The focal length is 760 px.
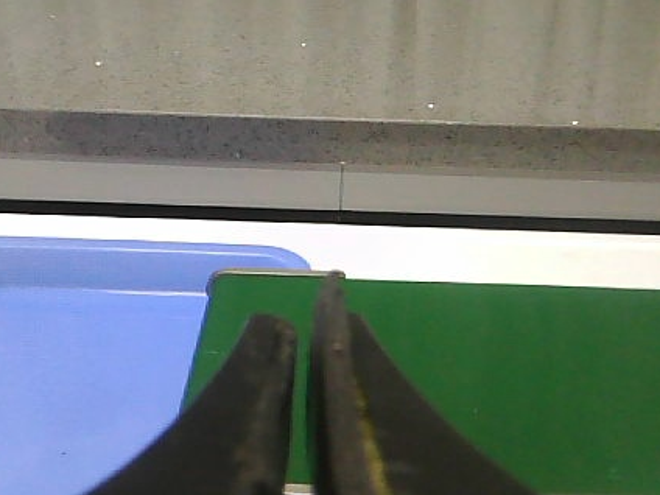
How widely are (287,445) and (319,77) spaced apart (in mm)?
604

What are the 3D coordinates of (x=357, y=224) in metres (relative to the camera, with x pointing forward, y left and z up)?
(0.652, -0.023, 0.019)

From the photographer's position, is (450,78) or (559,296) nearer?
(559,296)

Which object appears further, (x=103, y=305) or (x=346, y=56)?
(x=346, y=56)

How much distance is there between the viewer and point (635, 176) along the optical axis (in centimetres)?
60.9

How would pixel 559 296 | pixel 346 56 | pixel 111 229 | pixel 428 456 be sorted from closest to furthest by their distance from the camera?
pixel 428 456, pixel 559 296, pixel 111 229, pixel 346 56

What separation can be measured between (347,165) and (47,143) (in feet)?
0.793

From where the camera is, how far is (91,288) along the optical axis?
539 mm

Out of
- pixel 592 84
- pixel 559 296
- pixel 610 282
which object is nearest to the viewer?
pixel 559 296

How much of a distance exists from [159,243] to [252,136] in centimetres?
12.0

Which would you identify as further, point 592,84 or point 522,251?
point 592,84

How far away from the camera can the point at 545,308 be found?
429 millimetres

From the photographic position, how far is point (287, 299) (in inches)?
16.81

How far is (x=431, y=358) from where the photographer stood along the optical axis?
0.392 metres

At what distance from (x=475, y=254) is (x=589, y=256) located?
0.089 meters

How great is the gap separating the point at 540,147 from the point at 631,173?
76mm

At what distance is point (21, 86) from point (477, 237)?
1.309 ft

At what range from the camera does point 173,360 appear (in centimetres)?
48.0

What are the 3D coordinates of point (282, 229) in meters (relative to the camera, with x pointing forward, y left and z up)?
(0.631, 0.039, 0.015)

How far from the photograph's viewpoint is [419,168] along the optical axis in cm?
61.3

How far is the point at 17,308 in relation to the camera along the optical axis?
0.519 m

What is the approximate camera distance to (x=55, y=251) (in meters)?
0.532

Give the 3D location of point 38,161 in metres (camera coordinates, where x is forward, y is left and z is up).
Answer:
(0.612, 0.237, 0.070)
